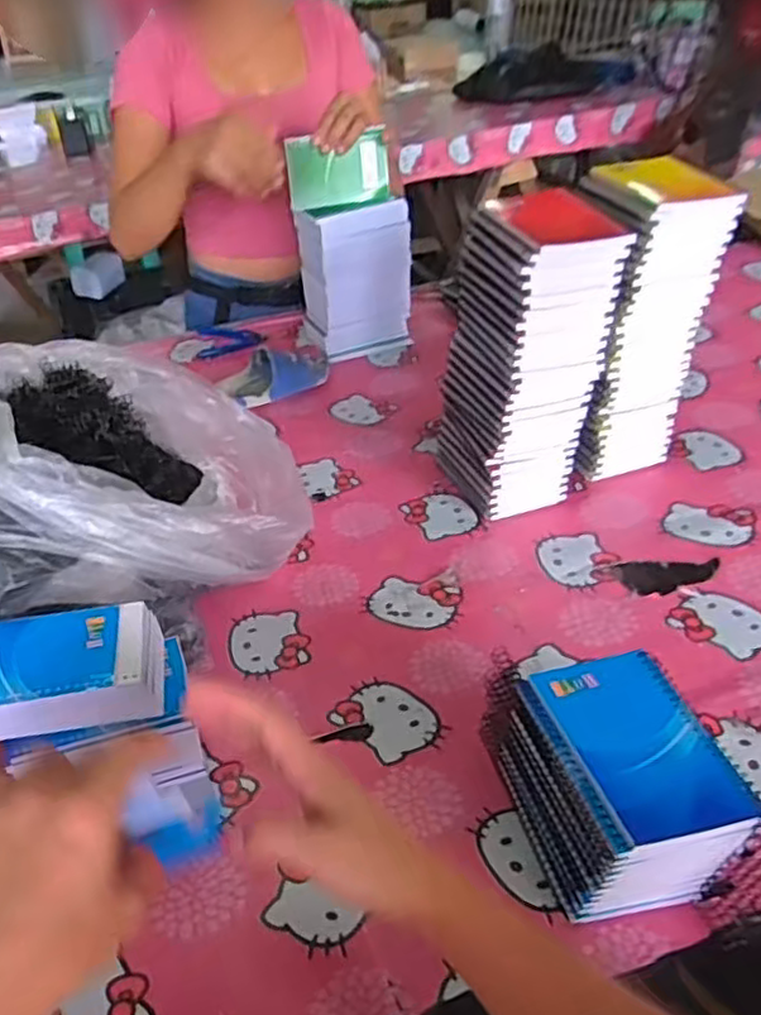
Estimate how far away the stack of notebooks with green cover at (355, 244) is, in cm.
110.2
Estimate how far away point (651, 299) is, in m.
0.74
